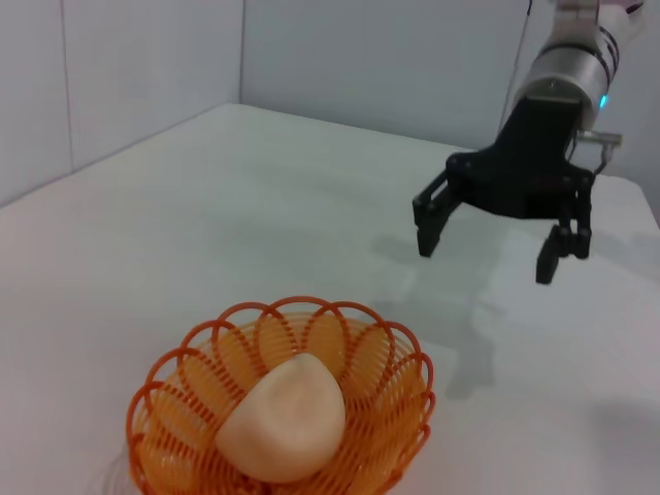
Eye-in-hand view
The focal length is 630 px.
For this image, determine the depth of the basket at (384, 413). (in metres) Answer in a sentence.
The depth is 0.32 m.
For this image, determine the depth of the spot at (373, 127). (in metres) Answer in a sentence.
The depth is 0.84 m.
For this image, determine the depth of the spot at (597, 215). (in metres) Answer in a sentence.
The depth is 0.65 m.
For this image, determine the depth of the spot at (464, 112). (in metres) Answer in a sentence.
The depth is 0.79 m.
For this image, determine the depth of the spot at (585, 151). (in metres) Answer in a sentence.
The depth is 0.79 m.
